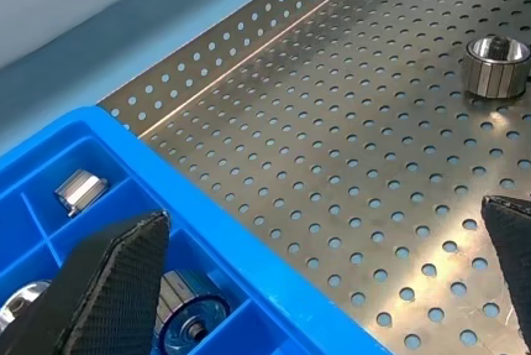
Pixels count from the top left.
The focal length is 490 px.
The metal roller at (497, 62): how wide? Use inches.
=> 1.5 in
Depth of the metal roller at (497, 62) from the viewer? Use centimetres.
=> 28.5 cm
